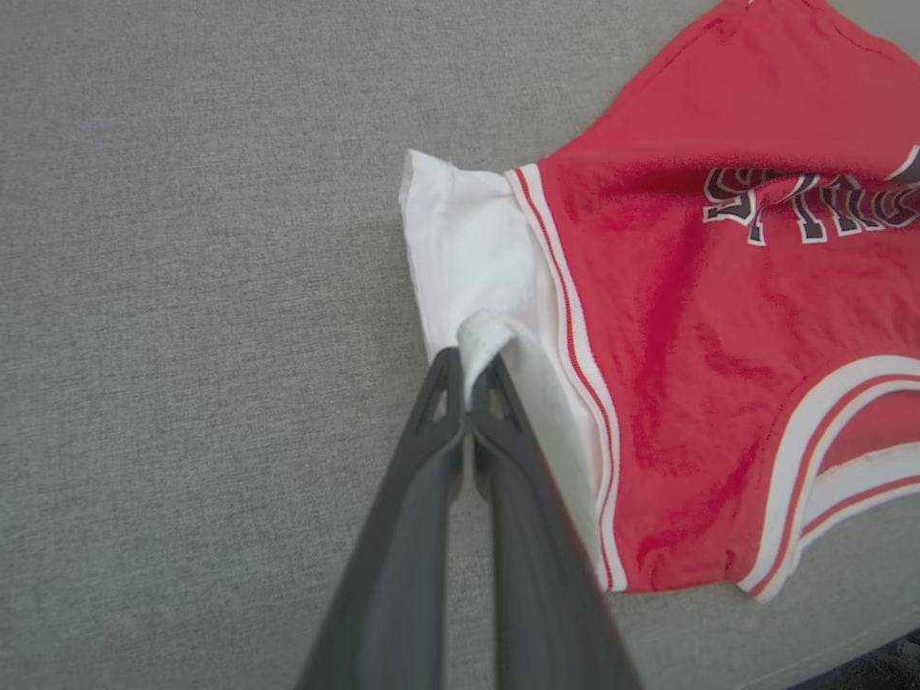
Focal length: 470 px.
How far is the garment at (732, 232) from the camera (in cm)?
22.2
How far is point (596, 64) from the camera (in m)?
0.247
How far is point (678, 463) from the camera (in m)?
0.179
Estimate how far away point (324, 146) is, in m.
0.206
